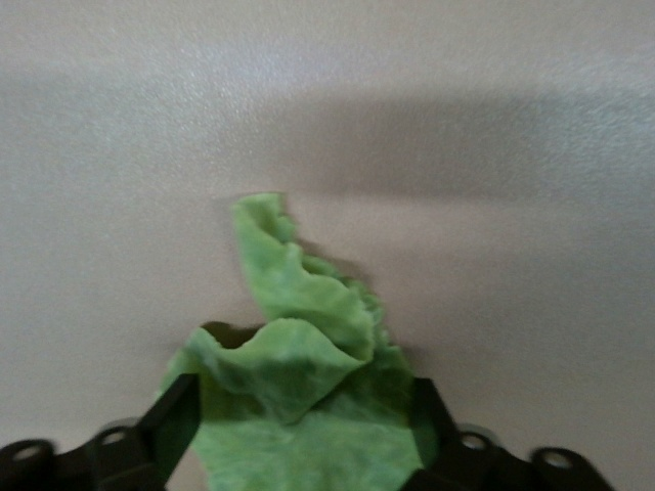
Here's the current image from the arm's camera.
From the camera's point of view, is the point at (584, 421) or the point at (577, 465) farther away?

point at (584, 421)

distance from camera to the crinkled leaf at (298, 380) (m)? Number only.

0.134

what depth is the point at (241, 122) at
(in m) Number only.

0.126

